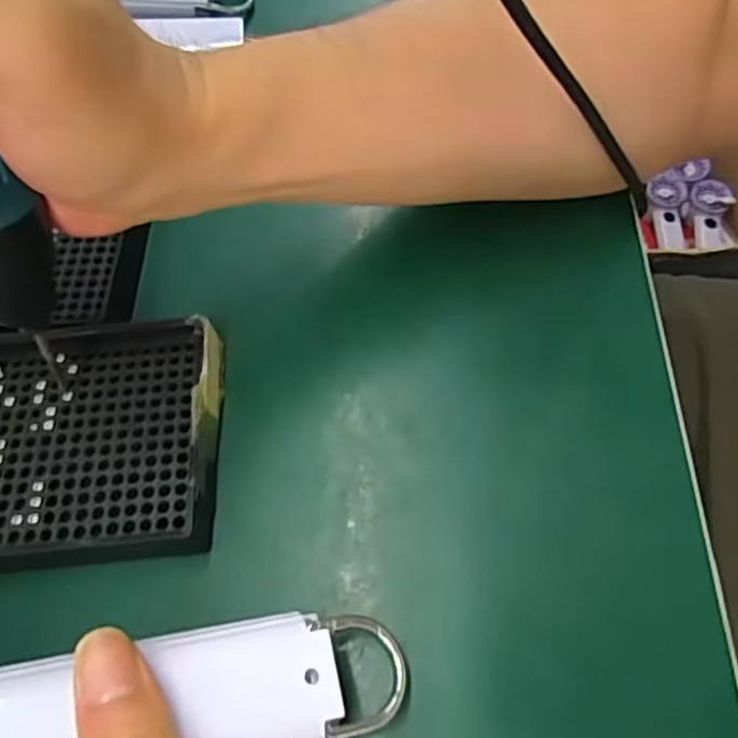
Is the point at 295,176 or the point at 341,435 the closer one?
the point at 295,176

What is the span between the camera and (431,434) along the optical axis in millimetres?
277

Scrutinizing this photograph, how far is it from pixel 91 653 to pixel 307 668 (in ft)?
0.199

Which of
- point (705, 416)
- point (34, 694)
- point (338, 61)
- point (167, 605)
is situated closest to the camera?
point (34, 694)

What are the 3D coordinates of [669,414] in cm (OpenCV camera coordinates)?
(11.6, 1.6, 27.2)

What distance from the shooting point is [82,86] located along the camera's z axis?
15.2 cm

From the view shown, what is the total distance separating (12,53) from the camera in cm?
13.9

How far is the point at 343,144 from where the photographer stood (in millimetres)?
224

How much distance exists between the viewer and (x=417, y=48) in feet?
0.744

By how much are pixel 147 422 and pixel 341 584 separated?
0.313 ft

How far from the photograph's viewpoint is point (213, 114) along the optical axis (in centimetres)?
19.3

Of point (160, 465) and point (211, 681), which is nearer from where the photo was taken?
point (211, 681)

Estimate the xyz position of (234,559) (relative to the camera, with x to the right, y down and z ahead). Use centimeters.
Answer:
(-4.9, 6.8, 26.1)

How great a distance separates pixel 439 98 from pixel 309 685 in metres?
0.190

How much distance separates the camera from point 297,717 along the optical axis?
0.666 feet

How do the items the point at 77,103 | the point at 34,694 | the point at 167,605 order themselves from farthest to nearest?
the point at 167,605
the point at 34,694
the point at 77,103

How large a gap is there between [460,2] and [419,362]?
13.9cm

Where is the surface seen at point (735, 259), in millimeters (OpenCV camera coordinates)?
(348, -107, 656)

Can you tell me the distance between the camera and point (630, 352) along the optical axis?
0.279 metres

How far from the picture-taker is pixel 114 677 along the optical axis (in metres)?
0.183

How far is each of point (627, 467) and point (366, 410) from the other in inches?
4.03

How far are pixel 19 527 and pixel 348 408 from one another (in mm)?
127

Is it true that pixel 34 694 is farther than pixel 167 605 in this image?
No
